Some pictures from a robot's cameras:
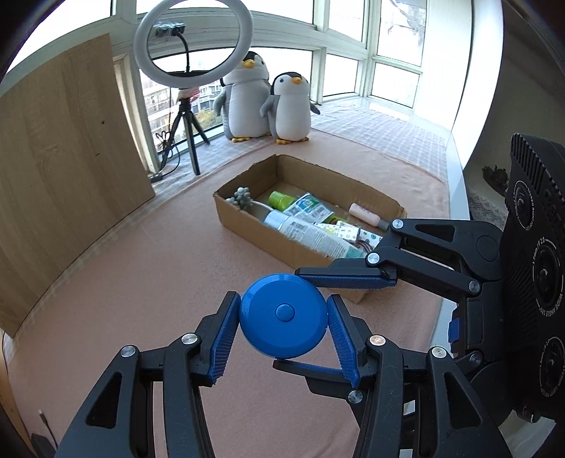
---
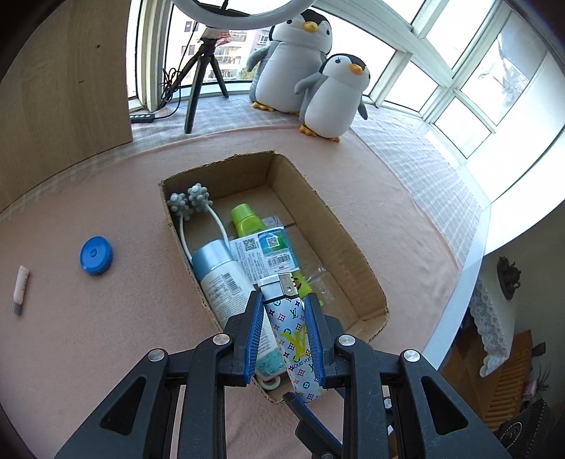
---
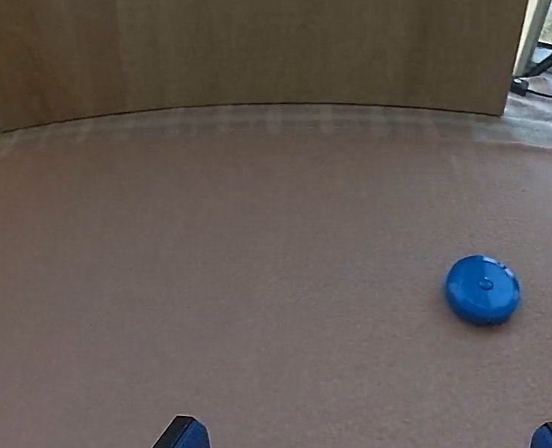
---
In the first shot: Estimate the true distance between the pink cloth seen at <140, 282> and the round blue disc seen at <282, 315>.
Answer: 27.7 centimeters.
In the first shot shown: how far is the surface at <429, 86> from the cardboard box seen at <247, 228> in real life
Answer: 176.2 centimeters.
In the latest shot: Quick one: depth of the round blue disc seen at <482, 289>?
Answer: 26.8 centimeters.
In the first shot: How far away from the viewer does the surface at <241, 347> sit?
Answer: 22.8 centimeters.
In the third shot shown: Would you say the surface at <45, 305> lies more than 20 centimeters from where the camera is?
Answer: Yep.
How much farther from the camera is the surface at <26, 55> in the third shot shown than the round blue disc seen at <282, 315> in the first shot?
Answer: 30.4 centimeters.
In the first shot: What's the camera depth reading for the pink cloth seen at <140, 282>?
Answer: 27.7 centimeters.
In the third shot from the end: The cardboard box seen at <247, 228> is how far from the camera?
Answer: 30.7 centimeters.
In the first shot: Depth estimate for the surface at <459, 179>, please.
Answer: 54.6 centimeters.
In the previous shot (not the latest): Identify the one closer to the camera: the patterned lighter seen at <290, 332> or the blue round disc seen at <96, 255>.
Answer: The patterned lighter.
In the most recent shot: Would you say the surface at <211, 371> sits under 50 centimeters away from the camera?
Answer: Yep.
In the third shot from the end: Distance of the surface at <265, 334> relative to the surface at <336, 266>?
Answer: 5.6 centimeters.
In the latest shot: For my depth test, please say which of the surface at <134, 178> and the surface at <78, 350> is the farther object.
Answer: The surface at <134, 178>.
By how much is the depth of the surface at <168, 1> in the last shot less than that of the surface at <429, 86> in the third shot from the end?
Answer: 64.0 centimeters.
